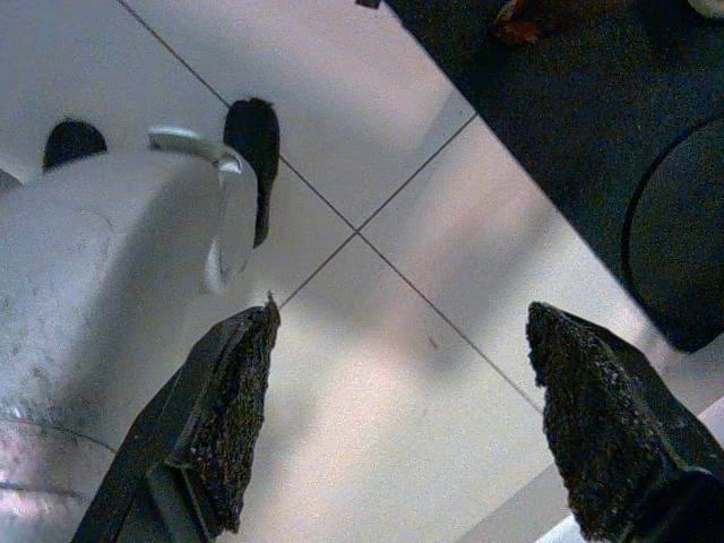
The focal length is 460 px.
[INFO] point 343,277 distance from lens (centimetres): 70
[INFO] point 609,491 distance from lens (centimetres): 8
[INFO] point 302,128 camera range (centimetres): 62
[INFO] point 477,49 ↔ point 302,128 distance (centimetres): 26
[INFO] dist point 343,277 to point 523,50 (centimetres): 41
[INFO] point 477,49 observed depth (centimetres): 62
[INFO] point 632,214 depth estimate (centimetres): 71
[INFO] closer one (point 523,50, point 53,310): point 53,310
